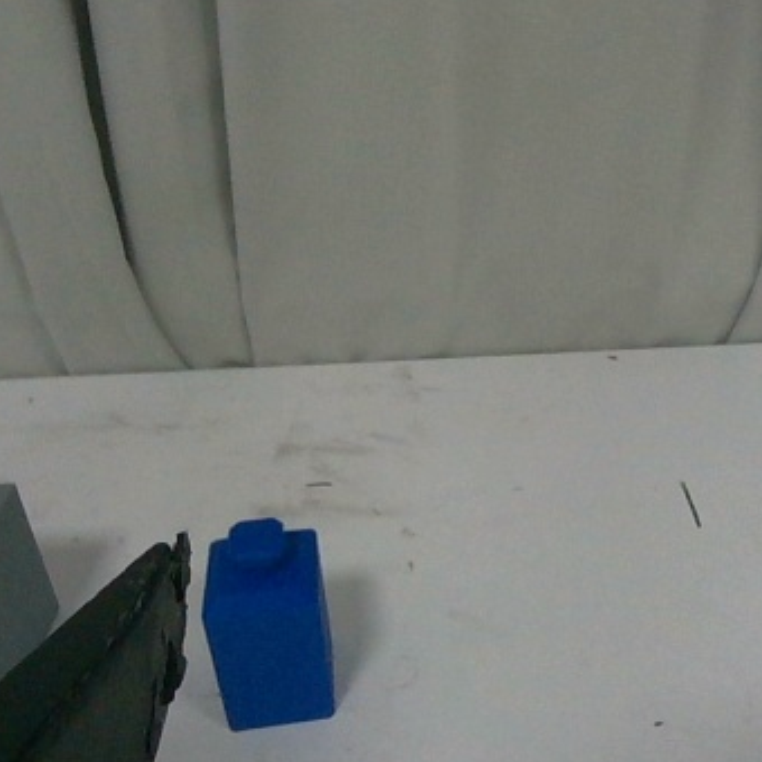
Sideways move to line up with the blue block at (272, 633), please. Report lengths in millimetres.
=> 74 millimetres to the left
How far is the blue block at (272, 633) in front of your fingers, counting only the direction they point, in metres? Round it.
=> 0.17 metres
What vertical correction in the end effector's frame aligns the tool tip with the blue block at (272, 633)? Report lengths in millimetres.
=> 200 millimetres down
